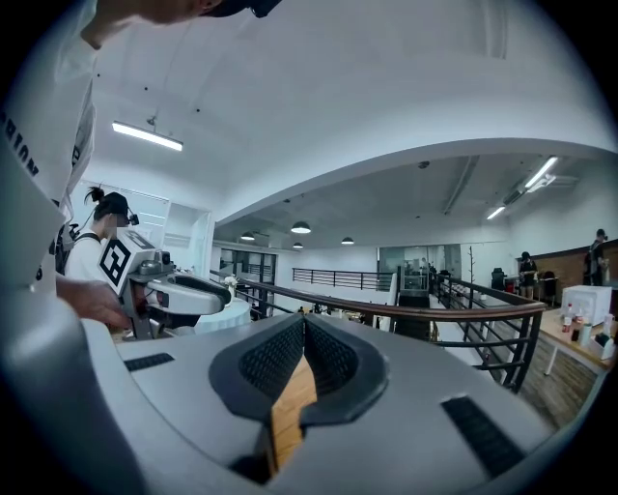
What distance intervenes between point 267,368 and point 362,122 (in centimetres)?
180.8

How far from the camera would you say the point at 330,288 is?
18.706 ft

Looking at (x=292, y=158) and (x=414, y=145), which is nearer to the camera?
(x=414, y=145)

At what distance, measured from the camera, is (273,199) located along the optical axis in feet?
6.46

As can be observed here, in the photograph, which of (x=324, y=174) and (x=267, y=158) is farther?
(x=267, y=158)

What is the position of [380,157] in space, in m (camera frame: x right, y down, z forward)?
(0.631, -0.747, 1.060)

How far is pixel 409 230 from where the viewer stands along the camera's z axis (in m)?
4.25

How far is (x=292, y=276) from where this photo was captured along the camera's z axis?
21.061 ft

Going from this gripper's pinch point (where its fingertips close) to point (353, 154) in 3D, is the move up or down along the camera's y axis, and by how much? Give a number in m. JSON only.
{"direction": "up", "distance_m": 0.898}

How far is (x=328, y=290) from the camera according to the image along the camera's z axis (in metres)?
5.72

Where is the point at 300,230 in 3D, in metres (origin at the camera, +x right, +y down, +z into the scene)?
(-0.155, -0.359, 3.670)

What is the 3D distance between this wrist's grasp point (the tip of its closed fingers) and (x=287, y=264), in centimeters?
640.5

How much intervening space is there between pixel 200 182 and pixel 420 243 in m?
6.31

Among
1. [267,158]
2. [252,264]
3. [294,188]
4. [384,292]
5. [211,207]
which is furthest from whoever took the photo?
[252,264]

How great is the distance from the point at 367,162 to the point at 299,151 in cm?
89.9

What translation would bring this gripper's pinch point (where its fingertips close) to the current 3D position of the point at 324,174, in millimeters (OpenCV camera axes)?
(189, -761, 1277)

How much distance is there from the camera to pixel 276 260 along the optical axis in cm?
628.8

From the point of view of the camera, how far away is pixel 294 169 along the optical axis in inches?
65.52

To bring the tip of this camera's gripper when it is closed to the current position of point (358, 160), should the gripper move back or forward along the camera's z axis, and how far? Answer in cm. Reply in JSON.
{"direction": "forward", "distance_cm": 105.6}

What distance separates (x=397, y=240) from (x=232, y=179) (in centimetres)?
510.1

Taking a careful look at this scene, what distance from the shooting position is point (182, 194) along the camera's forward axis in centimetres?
230.5

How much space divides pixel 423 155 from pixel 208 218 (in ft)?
11.97

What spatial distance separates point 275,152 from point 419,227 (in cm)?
474.2

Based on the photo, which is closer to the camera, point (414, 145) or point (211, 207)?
point (414, 145)

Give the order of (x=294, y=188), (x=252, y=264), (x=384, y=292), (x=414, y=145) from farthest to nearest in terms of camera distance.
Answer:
(x=252, y=264) > (x=384, y=292) > (x=294, y=188) > (x=414, y=145)

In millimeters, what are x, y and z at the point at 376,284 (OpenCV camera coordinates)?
(2544, 1469, 4984)

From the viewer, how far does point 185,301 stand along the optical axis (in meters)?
0.13
